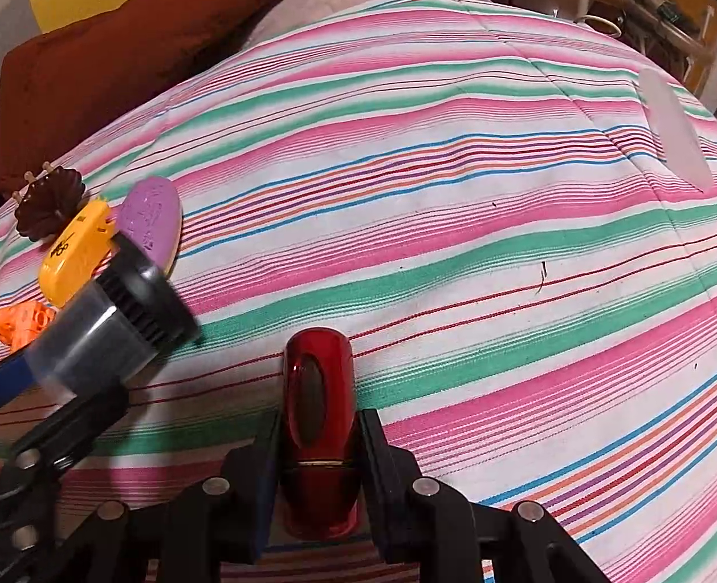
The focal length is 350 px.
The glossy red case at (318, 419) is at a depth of 10.1cm.
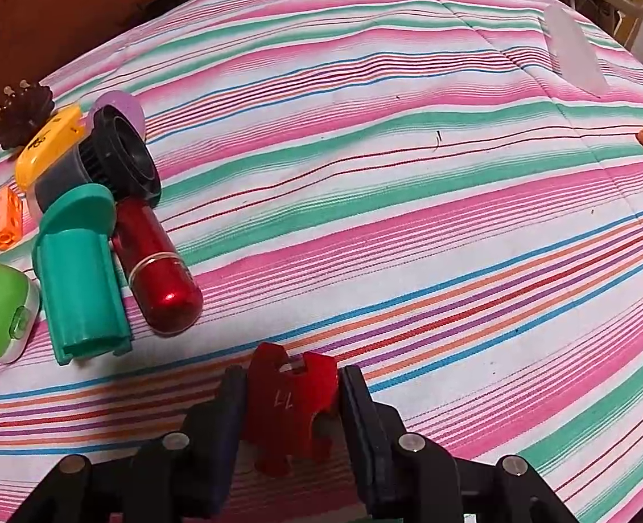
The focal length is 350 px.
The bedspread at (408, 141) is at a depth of 18.4cm.
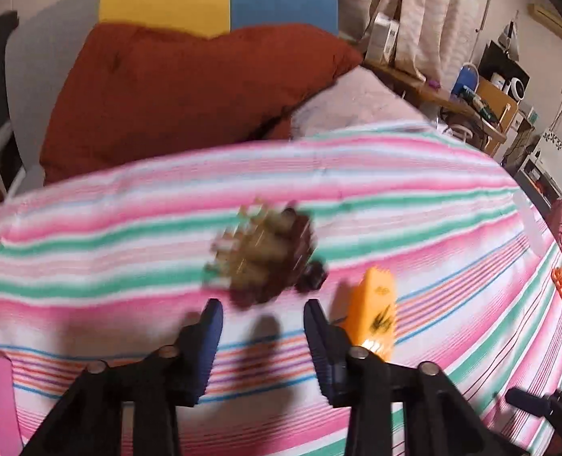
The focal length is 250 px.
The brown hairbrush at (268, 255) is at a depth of 12.5cm.
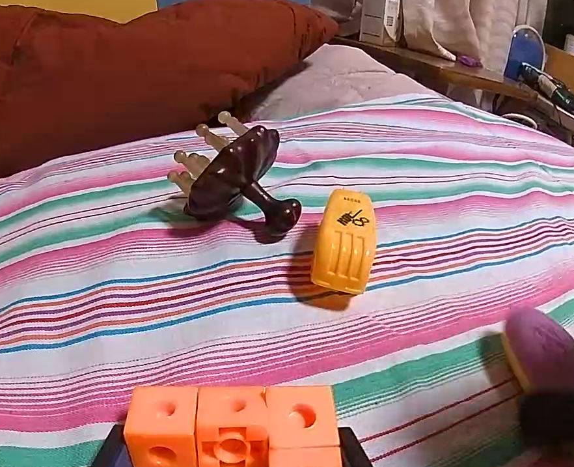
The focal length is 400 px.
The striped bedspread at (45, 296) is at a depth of 15.7cm.
